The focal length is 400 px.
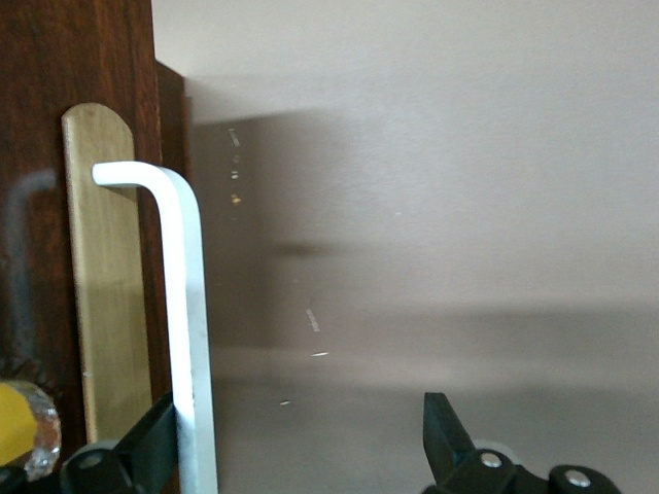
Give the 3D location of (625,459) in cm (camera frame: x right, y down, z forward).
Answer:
(17.6, 12.5, 23.9)

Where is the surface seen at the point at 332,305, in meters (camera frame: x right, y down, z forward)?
(0.000, 0.037, 0.277)

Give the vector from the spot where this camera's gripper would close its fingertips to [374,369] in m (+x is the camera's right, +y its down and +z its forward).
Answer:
(0.039, 0.019, 0.109)

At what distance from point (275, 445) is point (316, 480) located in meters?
0.039

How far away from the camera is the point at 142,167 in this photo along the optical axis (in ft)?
0.463

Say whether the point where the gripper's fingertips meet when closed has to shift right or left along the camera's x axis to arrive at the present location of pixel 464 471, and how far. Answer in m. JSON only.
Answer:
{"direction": "right", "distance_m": 0.044}

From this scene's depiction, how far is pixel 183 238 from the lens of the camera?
13.5cm

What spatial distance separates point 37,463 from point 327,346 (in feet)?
0.575

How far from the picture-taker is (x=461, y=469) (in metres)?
0.101

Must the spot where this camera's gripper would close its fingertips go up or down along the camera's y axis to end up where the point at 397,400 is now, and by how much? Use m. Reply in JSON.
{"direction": "down", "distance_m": 0.039}

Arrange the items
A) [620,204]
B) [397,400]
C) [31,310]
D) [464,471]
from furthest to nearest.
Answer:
[397,400] > [620,204] > [31,310] > [464,471]

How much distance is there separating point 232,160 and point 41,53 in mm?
153

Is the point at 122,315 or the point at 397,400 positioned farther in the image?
the point at 397,400

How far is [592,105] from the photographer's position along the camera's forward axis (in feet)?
0.753

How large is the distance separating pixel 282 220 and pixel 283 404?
134mm

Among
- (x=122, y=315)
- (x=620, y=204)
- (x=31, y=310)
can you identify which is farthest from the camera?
(x=620, y=204)

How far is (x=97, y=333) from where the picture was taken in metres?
0.148

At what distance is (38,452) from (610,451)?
0.293 metres

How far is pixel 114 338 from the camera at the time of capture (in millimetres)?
155

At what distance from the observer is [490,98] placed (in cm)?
24.3

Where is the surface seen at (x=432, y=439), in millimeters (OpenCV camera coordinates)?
(34, 63, 133)

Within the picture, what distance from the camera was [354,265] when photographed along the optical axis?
271 millimetres

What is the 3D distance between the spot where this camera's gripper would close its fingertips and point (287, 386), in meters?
0.132

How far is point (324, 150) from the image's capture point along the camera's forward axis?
0.887ft

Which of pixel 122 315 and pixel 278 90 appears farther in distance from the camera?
pixel 278 90

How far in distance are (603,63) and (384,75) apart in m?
0.126

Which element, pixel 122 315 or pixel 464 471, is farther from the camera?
pixel 122 315
